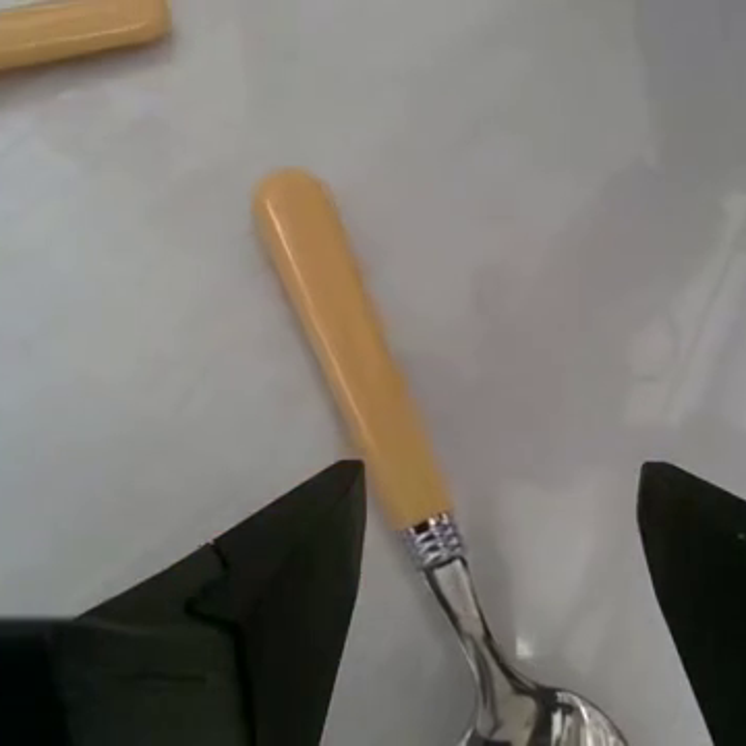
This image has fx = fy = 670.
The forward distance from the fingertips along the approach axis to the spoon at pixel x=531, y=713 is 6 millimetres.
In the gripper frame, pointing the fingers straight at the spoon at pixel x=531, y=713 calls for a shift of 8 millimetres right and 56 millimetres down.
